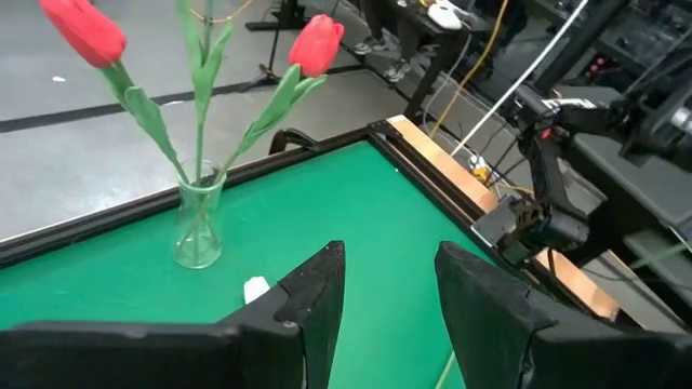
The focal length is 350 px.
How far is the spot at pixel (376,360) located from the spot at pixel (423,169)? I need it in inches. ~17.0in
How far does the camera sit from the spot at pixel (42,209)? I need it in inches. ~54.1in
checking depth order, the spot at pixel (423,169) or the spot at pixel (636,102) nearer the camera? the spot at pixel (636,102)
